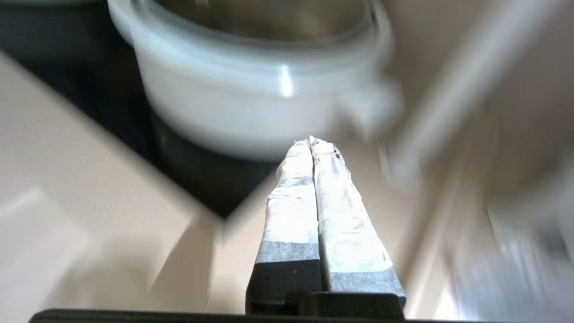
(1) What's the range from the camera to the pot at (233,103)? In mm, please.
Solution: It's roughly 297 mm from the lens.
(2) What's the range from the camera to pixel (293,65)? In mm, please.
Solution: It's roughly 275 mm from the lens.
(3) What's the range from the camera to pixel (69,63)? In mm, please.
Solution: It's roughly 386 mm from the lens.
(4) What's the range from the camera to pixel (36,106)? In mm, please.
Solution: It's roughly 324 mm from the lens.
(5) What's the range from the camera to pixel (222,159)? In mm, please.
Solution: It's roughly 328 mm from the lens.
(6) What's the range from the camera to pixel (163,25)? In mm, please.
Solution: It's roughly 276 mm from the lens.
